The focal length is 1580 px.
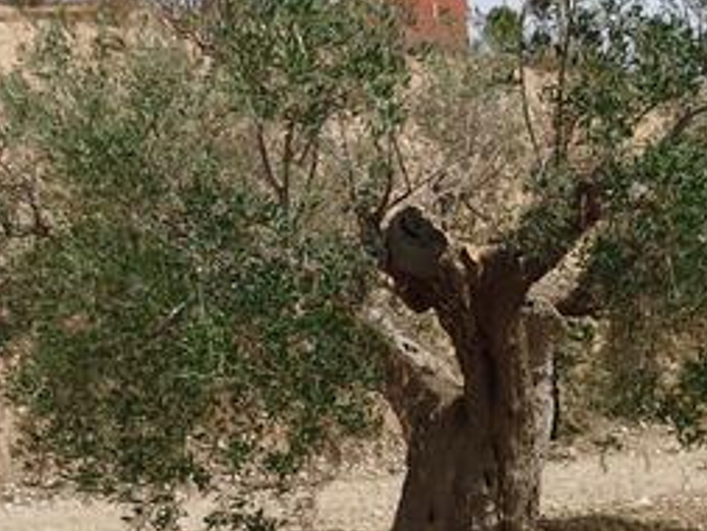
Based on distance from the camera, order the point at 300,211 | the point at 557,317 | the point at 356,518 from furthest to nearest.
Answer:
the point at 356,518 > the point at 557,317 > the point at 300,211

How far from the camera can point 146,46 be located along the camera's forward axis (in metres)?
10.4

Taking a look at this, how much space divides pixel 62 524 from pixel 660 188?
9287 mm

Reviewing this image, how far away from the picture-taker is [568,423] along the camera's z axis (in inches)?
471

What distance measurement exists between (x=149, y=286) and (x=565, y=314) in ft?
9.23

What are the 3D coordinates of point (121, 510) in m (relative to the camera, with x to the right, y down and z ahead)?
(-2.28, 2.43, 16.08)

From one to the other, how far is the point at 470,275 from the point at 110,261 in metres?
2.21

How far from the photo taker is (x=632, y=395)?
9254 millimetres

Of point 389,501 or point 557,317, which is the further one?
point 389,501

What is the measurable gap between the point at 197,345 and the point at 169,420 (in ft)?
3.76

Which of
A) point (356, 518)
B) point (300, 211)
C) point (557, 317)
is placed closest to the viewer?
point (300, 211)

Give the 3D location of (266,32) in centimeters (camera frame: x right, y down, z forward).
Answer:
(-43, -119, 820)

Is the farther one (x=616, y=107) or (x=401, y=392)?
(x=401, y=392)

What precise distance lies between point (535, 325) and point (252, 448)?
2.01 m

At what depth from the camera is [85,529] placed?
50.0ft

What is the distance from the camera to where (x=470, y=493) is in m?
9.76

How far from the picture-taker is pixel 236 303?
7.78m

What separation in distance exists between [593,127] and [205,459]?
120 inches

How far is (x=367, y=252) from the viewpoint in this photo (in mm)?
8830

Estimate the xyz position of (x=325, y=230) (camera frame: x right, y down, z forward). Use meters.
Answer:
(-0.14, -0.19, 8.55)

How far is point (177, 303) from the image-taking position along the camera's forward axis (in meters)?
7.95

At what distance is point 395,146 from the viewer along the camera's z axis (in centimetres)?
896

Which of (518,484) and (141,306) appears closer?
(141,306)
